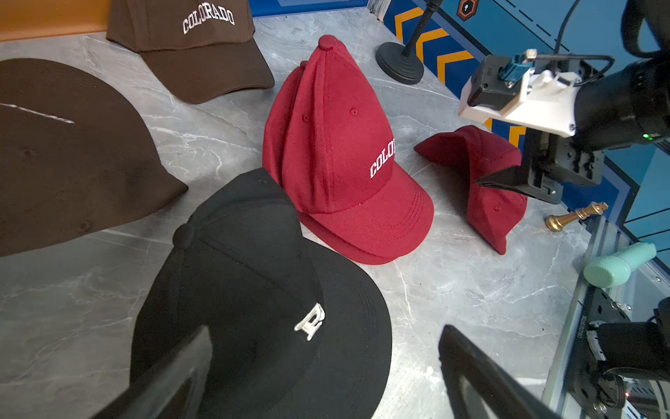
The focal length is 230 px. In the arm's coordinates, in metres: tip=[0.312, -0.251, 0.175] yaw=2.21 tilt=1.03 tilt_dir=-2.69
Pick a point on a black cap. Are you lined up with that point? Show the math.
Black cap: at (291, 309)
Where the gripper would land if it went straight down: (289, 345)
Offset right in the picture ≈ -0.004 m
Offset up in the picture ≈ 0.020 m
Picture right, in the arm's axes = (cos(yaw), sin(yaw)) = (cos(2.21), sin(2.21)) = (-0.597, 0.803)
Picture up, in the arm's axes = (-sin(yaw), cos(yaw)) = (-0.803, -0.597)
Move = offset right × picture right + offset up × picture up = -0.004 × (-0.597, 0.803) + 0.020 × (-0.803, -0.597) = (-0.014, -0.015) m
New position = tip + move = (0.312, -0.251) + (-0.014, -0.015) = (0.298, -0.266) m
Distance to move = √((-0.014)² + (-0.015)²) = 0.021 m
Lined up (within 0.02 m)? 0.021 ≥ 0.02, so no
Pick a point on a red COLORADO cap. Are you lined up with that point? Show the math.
Red COLORADO cap: at (329, 144)
Where the gripper would land if it went straight down: (289, 345)
Offset right in the picture ≈ 0.020 m
Offset up in the picture ≈ 0.159 m
Picture right, in the arm's axes = (cos(yaw), sin(yaw)) = (cos(2.21), sin(2.21)) = (-0.597, 0.803)
Picture up, in the arm's axes = (-sin(yaw), cos(yaw)) = (-0.803, -0.597)
Move = offset right × picture right + offset up × picture up = 0.020 × (-0.597, 0.803) + 0.159 × (-0.803, -0.597) = (-0.140, -0.079) m
New position = tip + move = (0.312, -0.251) + (-0.140, -0.079) = (0.172, -0.330) m
Distance to move = √((-0.140)² + (-0.079)²) = 0.161 m
Lined up (within 0.02 m)? 0.161 ≥ 0.02, so no
